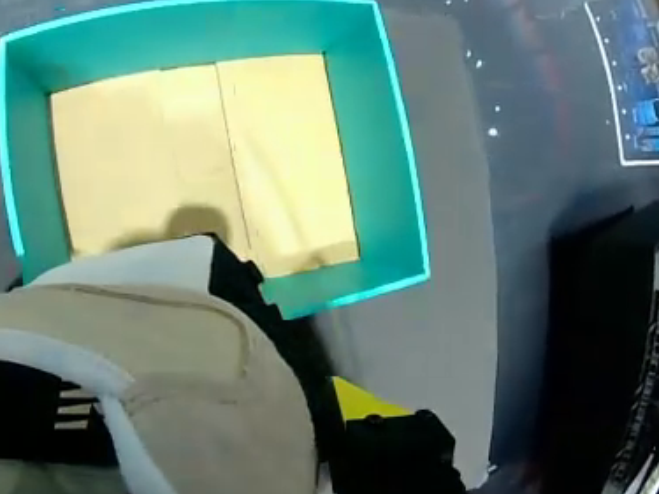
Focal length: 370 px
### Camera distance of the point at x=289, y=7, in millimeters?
306 mm.

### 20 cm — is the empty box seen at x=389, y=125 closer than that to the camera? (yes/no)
no

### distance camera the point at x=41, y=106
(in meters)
Around 0.290 m.

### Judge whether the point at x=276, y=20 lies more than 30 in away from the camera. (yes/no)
no

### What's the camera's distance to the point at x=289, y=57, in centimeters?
About 42.6 cm.

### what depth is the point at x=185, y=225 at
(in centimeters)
39.6 cm or so.

